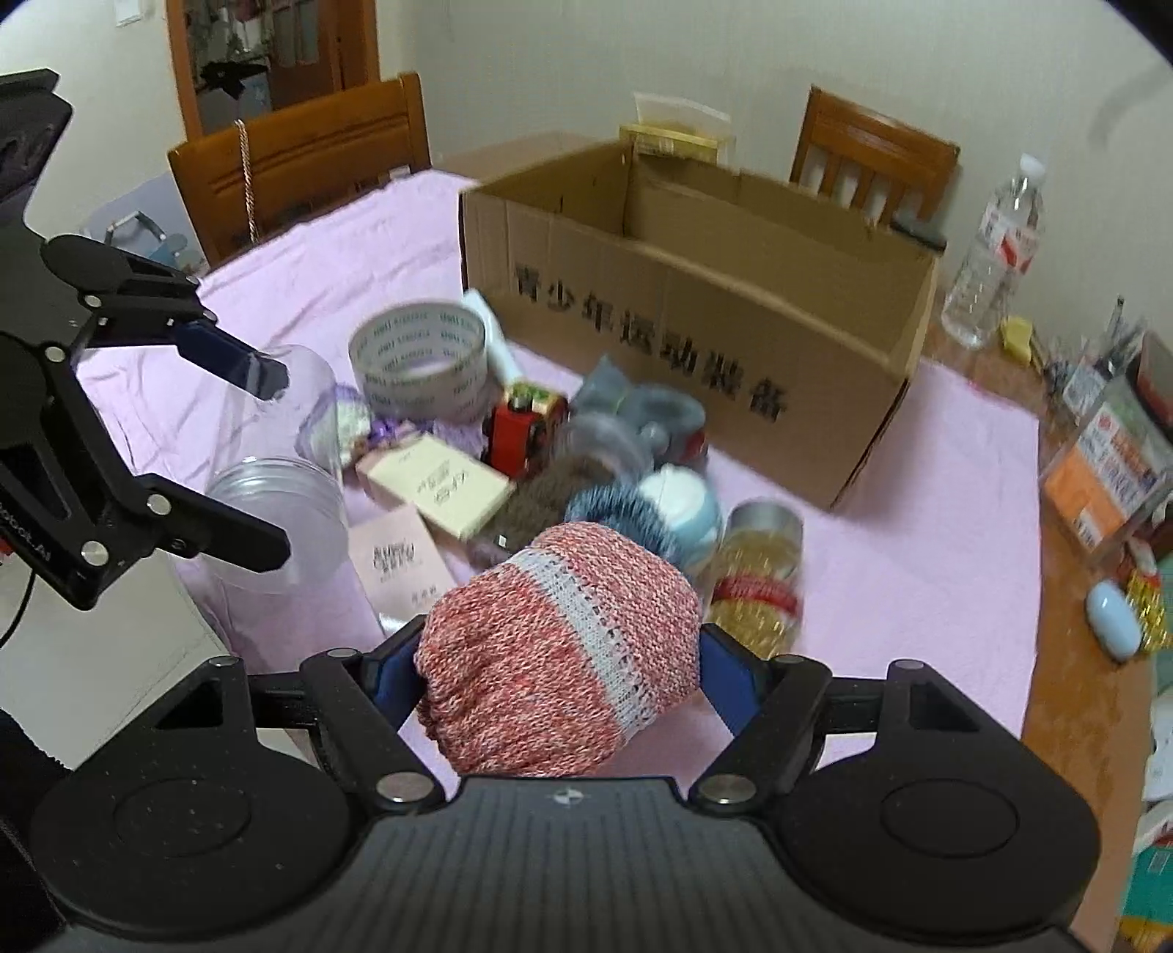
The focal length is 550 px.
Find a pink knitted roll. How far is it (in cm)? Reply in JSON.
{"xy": [564, 649], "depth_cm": 12.3}
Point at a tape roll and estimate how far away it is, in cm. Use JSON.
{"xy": [409, 378], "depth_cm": 28.5}
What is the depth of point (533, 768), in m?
0.115
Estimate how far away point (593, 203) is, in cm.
43.1
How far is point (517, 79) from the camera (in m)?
1.398
